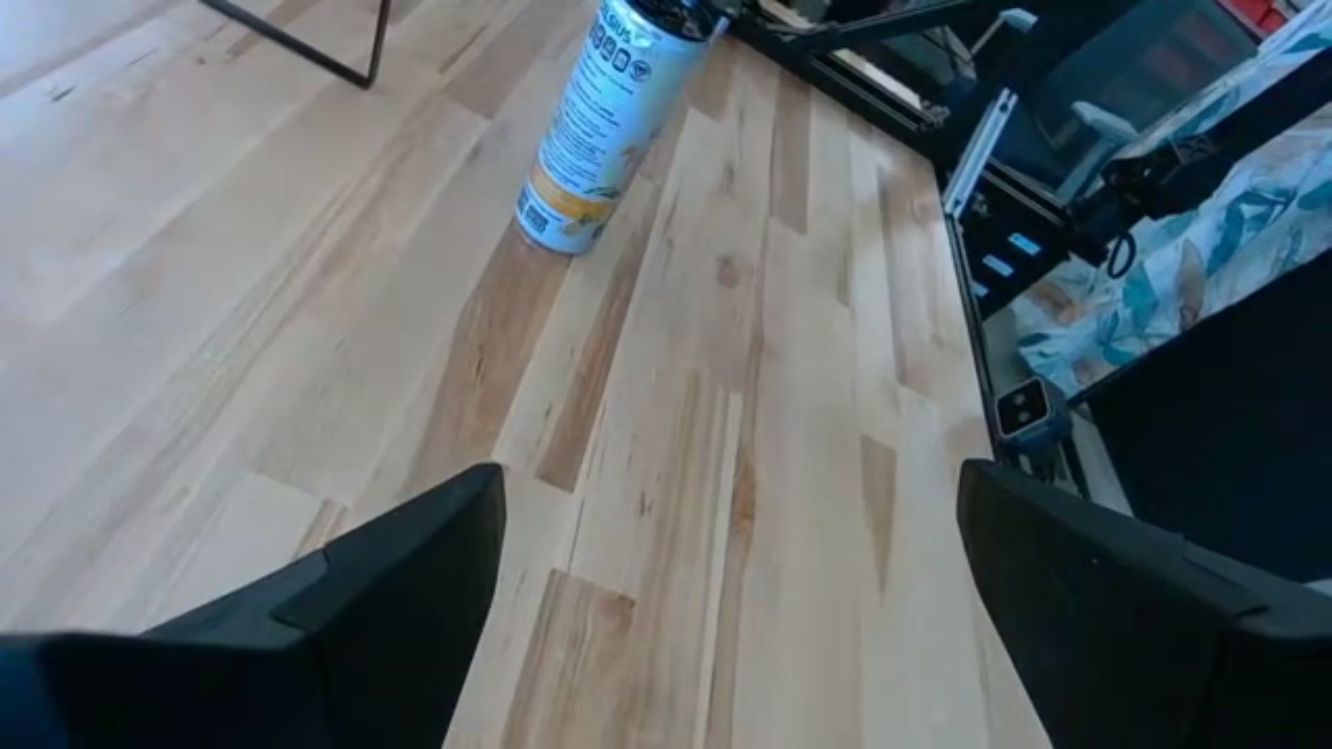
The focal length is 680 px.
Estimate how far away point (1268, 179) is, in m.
1.76
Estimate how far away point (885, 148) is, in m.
0.78
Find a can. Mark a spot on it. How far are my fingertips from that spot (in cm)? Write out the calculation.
Where the fingertips would meet: pixel (732, 499), depth ≈ 11.0 cm
Can: pixel (646, 48), depth ≈ 32.1 cm
Forward = object depth − fingertip depth = 32.1 − 11.0 = 21.1 cm
Right of the fingertips ≈ -2.2 cm
Down from the fingertips ≈ -17.8 cm
Straight-line distance = √(forward² + right² + down²) = √(21.1² + (-2.2)² + (-17.8)²) = 27.7 cm
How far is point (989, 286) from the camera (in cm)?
90.6
